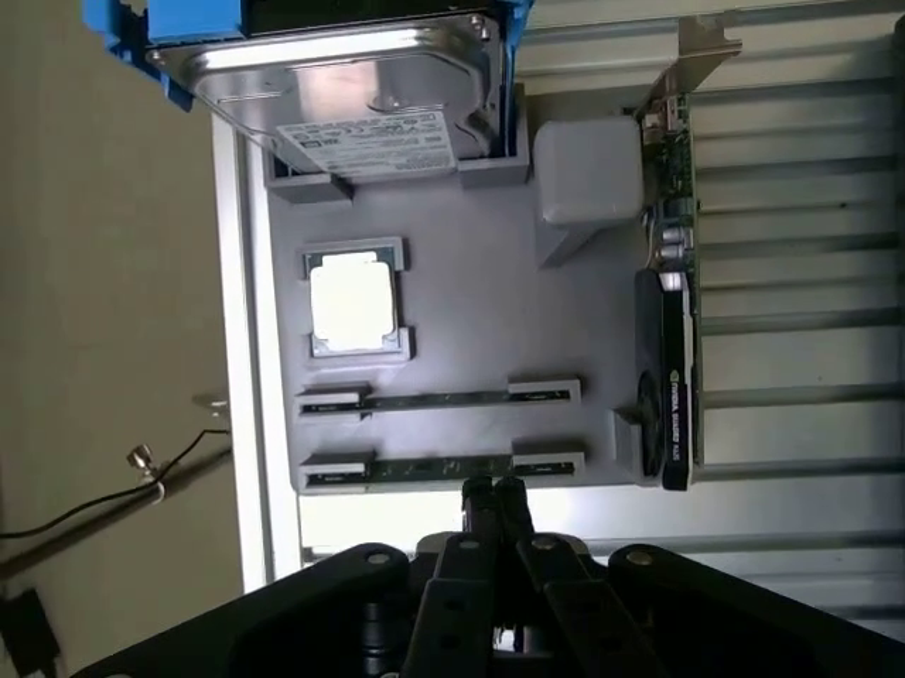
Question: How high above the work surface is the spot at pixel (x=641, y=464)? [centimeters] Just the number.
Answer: 4.5

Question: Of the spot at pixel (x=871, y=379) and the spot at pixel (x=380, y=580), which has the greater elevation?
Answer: spot at pixel (x=380, y=580)

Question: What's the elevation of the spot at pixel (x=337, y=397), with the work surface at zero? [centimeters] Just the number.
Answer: 3.0

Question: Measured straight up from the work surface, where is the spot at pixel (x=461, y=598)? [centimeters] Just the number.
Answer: 21.9

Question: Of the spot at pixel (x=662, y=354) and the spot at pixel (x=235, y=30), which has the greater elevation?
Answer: spot at pixel (x=235, y=30)

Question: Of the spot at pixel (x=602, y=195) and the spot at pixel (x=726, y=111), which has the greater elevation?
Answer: spot at pixel (x=602, y=195)

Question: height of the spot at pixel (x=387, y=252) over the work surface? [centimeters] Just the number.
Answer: 1.9

